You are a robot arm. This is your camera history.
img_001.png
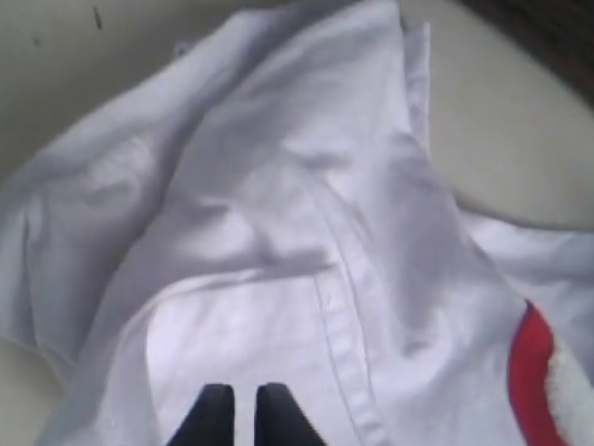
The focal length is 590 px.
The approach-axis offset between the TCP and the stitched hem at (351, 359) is 3.0 in.
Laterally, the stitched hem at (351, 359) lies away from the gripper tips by 1.5 in to the right.
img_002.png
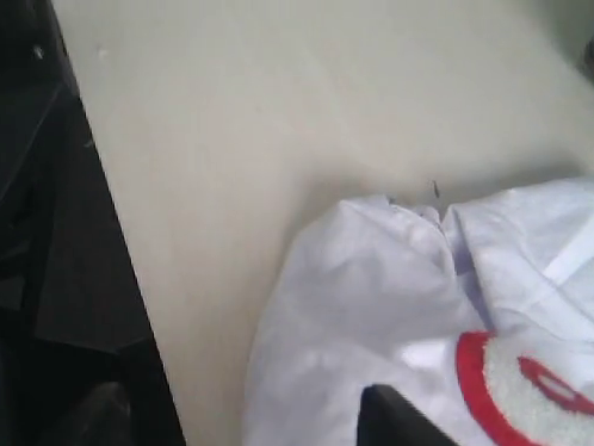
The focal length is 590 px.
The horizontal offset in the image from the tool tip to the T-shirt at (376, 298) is 3.0 in to the right.
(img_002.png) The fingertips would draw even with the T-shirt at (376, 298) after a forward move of 7.8 in.
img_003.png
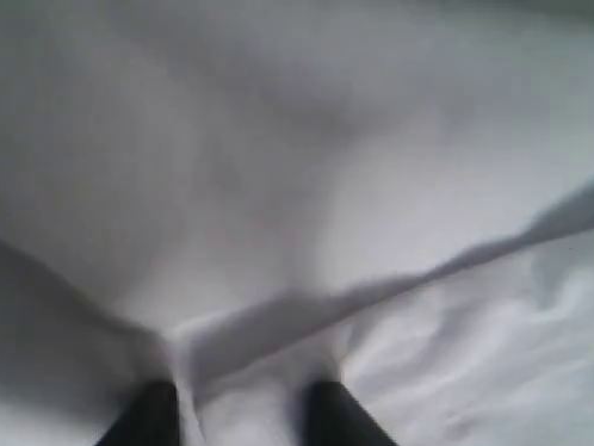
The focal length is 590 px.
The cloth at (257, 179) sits 4.2 in from the camera.
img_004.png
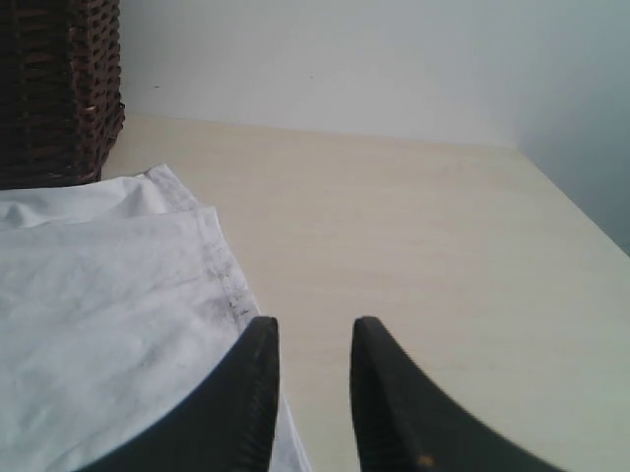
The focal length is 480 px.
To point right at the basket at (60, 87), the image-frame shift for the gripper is up.
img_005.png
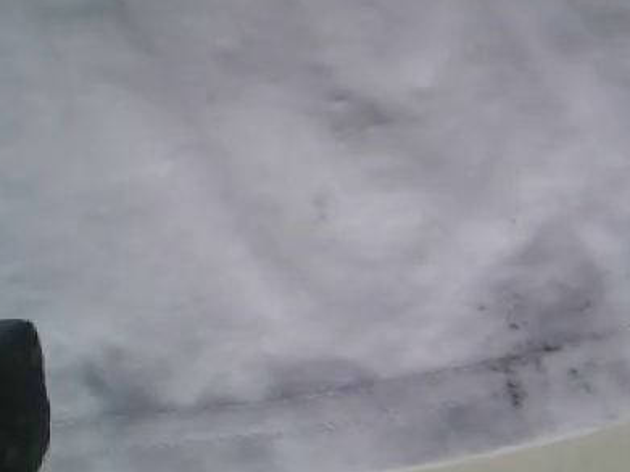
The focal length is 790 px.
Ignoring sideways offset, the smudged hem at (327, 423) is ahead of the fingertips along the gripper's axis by 2.2 in.
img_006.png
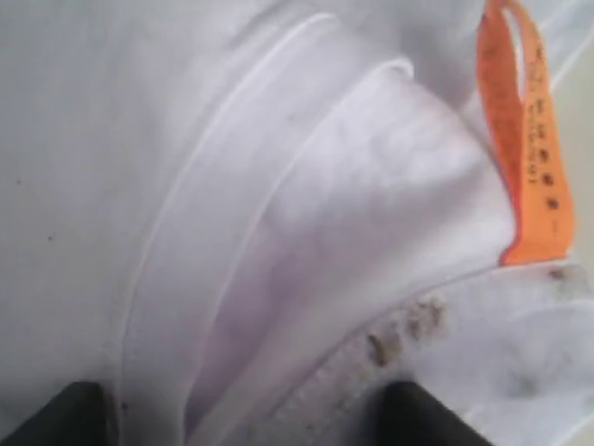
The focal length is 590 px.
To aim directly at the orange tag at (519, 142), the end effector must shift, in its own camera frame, up.
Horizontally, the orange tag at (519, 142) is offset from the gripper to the right.
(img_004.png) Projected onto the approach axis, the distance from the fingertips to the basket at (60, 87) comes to 12.9 in.
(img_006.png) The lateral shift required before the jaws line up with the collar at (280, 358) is 0.3 in to the right.
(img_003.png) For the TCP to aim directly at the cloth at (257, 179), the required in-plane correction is 0.1 in to the right and 1.9 in up.
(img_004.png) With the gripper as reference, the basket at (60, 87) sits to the left.
